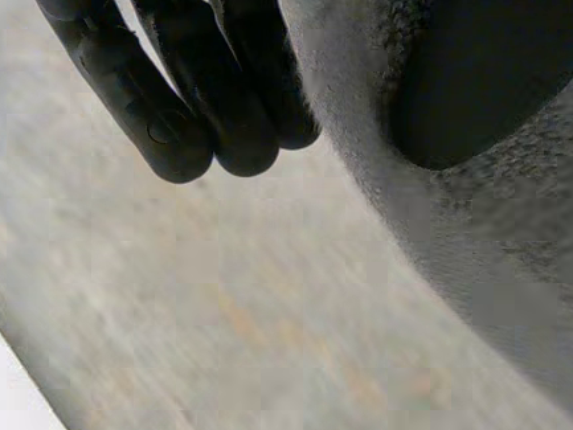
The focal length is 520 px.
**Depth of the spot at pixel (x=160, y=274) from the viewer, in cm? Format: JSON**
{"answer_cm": 61.0}

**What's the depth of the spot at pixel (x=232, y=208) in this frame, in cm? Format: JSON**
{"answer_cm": 60.4}

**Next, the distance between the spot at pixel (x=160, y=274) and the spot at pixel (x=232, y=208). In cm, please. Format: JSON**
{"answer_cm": 11.3}

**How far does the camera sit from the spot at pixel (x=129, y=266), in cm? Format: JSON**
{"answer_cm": 62.2}

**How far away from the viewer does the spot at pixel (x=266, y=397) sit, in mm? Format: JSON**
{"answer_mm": 554}

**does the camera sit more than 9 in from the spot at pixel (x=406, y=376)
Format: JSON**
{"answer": true}

